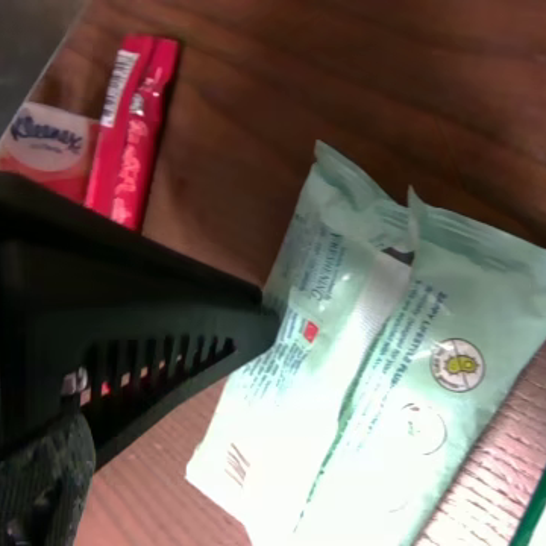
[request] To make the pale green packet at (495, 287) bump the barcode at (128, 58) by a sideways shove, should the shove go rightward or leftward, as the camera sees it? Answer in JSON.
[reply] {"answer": "leftward"}
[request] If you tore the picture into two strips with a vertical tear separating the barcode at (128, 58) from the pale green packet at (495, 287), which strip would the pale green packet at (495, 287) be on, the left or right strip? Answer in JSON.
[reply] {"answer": "right"}
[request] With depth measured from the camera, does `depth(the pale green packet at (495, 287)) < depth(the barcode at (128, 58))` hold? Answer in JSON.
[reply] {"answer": "yes"}
